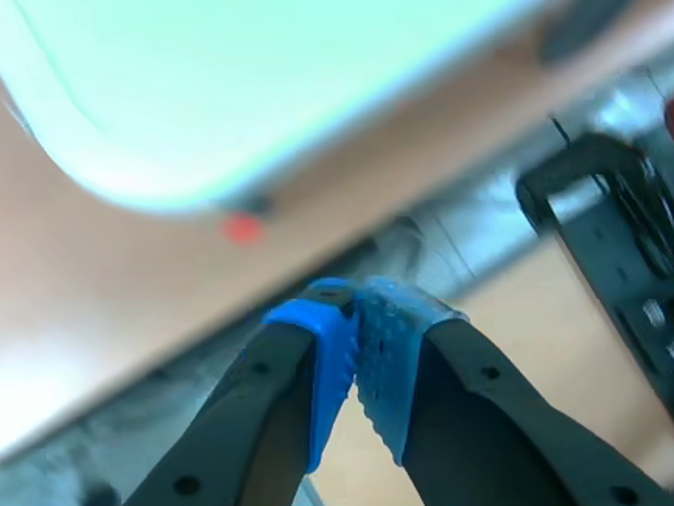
Would you say pixel 115,156 is behind pixel 435,198, depth-wise, from the camera's view? Answer yes or no.
Answer: no
Would you say pixel 75,94 is behind the table at 156,274, depth-wise, from the camera's view? Answer yes or no.
Answer: no
Is it more than 20cm from the camera to pixel 10,259? Answer yes or no.
Answer: yes
Estimate how far from the lens pixel 115,256 is. Give it in centimetres.
Answer: 45.7cm
Along the viewing direction, how far away is pixel 536,161? Give it in centimetres.
Answer: 43.5cm
How far off is pixel 63,447 from whoever took this picture? Give it in centimetres.
Answer: 46.4cm
